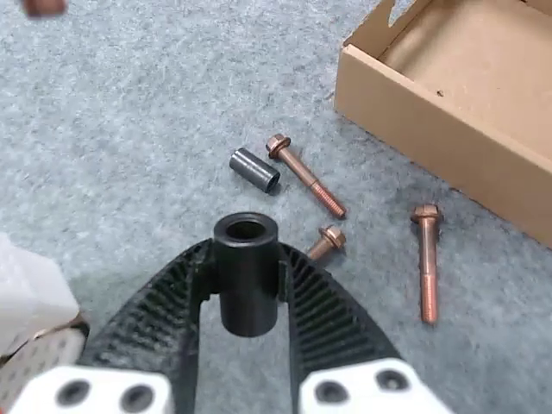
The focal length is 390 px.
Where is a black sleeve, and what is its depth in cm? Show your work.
Location: (247, 292)
Opposite edges: (245, 336), (247, 212)
Size in pixels = √((247 − 245)² + (336 − 212)²) = 124 px
Physical size ≈ 4.3 cm
Depth = focal length × physical size / size in pixels = 390 × 4.3 / 124 = 13.5 cm
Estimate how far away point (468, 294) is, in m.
0.240
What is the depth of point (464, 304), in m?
0.238
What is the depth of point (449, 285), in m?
0.242
